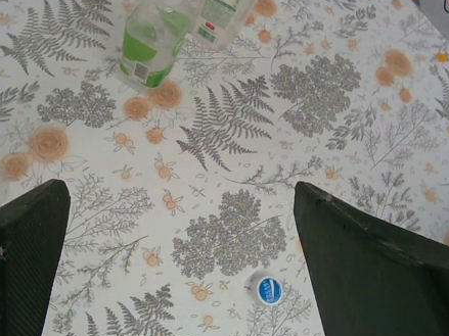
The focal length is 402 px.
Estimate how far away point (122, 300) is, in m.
0.386
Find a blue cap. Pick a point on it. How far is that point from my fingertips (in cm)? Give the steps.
Where the fingertips would meet: pixel (179, 187), depth ~ 14.9 cm
Blue cap: pixel (267, 291), depth ~ 40.5 cm
Forward = object depth - fingertip depth = 40.5 - 14.9 = 25.6 cm
Right of the fingertips ~ 9.1 cm
Down from the fingertips ~ 13.8 cm
Total distance = sqrt(forward**2 + right**2 + down**2) = sqrt(25.6**2 + 9.1**2 + 13.8**2) = 30.5 cm
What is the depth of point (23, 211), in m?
0.109
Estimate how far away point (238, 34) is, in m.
0.545
